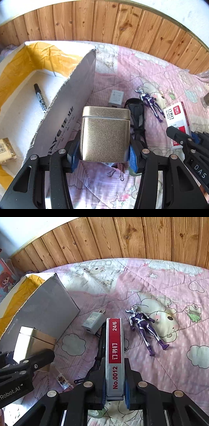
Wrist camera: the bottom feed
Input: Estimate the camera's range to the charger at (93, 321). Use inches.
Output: The charger at (93, 321) sits about 8.5 inches away.
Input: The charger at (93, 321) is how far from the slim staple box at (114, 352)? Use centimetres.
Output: roughly 13.3 centimetres
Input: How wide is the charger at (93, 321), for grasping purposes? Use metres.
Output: About 0.044 metres.
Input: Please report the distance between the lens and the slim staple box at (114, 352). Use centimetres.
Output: 9.5 centimetres, roughly.
